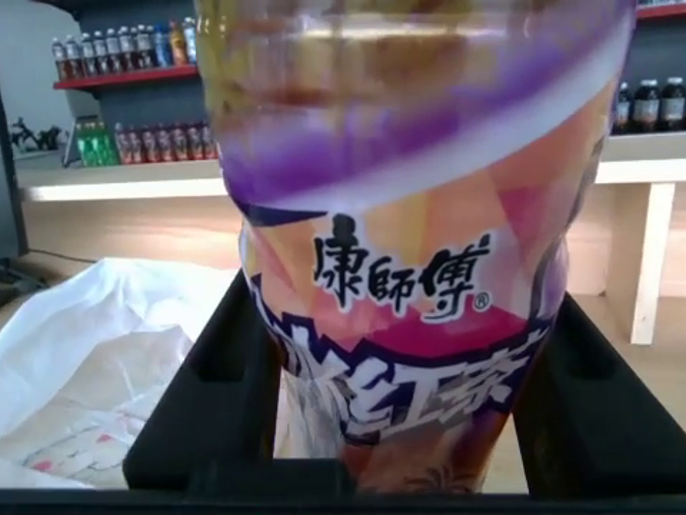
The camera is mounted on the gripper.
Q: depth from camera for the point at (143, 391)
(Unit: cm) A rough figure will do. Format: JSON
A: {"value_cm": 46}
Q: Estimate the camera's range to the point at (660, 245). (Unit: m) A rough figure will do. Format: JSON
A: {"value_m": 0.40}
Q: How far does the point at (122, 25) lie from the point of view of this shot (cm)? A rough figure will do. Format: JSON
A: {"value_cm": 185}
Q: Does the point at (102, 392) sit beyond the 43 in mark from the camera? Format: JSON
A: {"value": false}
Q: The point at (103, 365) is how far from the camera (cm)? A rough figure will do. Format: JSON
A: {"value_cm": 49}
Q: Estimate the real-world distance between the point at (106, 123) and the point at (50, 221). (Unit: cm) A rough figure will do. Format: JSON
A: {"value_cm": 148}
